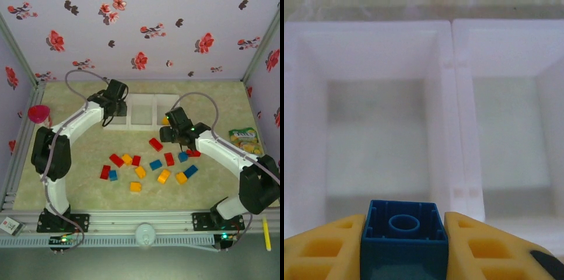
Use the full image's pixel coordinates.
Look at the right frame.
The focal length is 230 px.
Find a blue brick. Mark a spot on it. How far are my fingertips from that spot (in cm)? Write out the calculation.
Where the fingertips would meet: at (404, 211), depth ≈ 9.5 cm
Blue brick: at (403, 240), depth ≈ 6.5 cm
Forward = object depth − fingertip depth = 6.5 − 9.5 = -3.0 cm
Right of the fingertips ≈ 0.0 cm
Down from the fingertips ≈ -0.1 cm
Distance = √(forward² + right² + down²) = √((-3.0)² + 0.0² + (-0.1)²) = 3.0 cm
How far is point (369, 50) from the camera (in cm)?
18.3
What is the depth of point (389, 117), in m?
0.23
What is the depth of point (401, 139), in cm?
22.8
